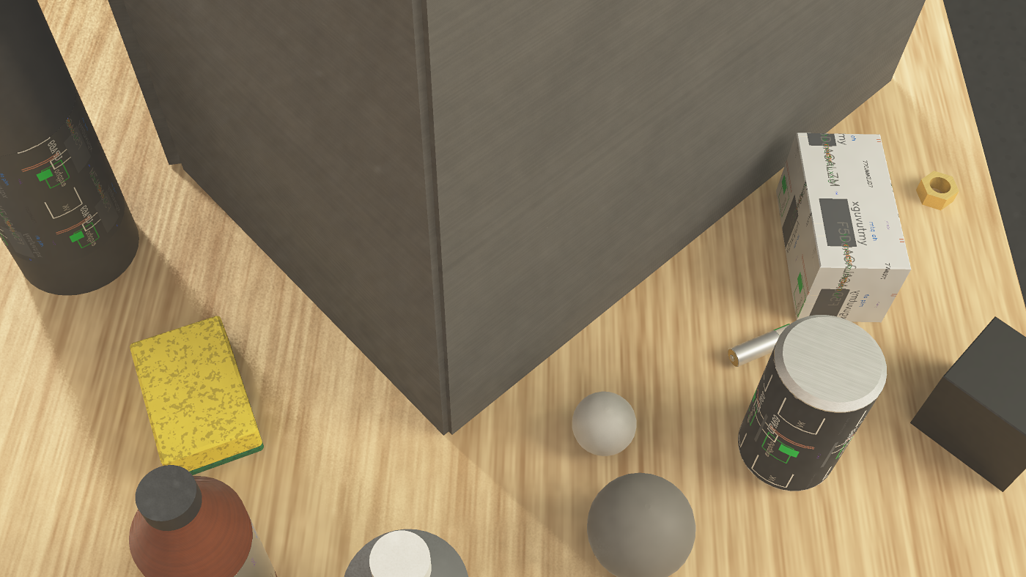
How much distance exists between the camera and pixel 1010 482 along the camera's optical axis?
28.37 inches

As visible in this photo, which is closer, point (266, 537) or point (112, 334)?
point (266, 537)

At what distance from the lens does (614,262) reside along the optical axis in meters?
0.756

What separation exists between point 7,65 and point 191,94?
12.7cm

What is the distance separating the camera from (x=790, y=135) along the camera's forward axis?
848mm

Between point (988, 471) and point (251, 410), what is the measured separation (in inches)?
19.28

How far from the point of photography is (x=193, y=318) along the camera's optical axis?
0.796 metres

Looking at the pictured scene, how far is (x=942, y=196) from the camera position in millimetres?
856

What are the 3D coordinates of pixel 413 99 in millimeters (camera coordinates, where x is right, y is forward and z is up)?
(-43, 479, 82)

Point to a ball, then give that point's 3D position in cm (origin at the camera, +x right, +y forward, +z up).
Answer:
(604, 423), at (5.9, 71.1, -8.7)

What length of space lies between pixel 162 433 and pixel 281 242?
15.6cm

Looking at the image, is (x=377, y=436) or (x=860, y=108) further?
(x=860, y=108)

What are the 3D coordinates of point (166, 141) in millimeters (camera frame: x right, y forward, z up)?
(-267, 850, 113)

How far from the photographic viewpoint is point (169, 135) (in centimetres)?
84.5

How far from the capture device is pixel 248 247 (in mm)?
832

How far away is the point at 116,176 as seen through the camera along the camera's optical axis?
86.8 cm

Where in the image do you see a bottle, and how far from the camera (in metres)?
(193, 529), 0.560 metres

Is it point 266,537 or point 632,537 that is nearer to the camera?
point 632,537

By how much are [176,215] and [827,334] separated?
49.3 cm
